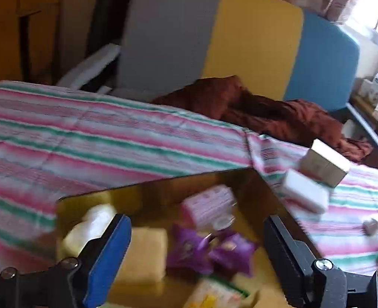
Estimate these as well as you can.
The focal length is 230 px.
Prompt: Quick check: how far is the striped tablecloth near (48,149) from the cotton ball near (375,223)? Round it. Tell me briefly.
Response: Looks like 64 centimetres.

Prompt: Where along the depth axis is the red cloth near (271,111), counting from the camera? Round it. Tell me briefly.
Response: Around 62 centimetres.

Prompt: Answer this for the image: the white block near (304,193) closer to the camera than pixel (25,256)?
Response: Nope.

